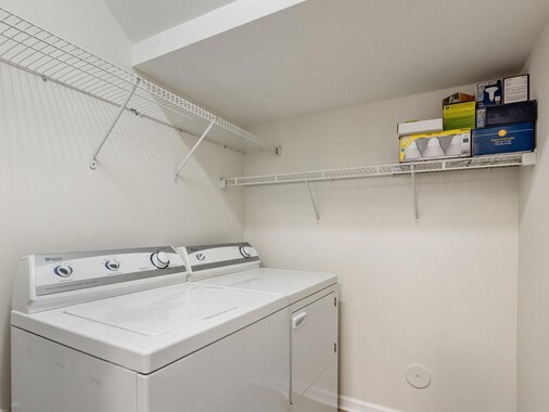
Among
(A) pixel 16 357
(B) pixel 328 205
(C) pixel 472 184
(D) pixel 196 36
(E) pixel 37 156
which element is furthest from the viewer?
(B) pixel 328 205

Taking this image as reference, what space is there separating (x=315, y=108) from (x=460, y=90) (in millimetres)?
909

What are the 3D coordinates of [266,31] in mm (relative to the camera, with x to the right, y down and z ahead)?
(-40, -786, 1457)

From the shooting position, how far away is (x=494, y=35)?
1.48 m

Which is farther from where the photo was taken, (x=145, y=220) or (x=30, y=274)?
(x=145, y=220)

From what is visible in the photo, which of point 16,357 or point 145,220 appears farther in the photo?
point 145,220

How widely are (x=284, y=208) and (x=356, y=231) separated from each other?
588 mm

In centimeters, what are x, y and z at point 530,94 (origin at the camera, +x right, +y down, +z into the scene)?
(123, -53, 155)

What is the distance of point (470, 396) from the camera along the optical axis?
69.2 inches

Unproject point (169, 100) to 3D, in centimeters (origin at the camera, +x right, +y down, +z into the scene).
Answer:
(-49, -48, 145)

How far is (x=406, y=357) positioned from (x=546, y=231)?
112 centimetres

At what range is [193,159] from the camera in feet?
6.94

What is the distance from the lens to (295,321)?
140 cm

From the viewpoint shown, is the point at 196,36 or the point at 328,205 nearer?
the point at 196,36

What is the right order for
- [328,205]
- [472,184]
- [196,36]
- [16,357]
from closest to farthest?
[16,357] → [196,36] → [472,184] → [328,205]

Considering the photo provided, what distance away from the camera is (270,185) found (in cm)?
250

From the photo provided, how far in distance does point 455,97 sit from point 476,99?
125 mm

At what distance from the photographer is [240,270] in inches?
80.6

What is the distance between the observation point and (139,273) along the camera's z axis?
138 centimetres

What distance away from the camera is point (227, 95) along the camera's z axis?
2.11 m

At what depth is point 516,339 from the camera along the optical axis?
1669mm

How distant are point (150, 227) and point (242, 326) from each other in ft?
3.22

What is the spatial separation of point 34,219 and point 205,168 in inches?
45.0
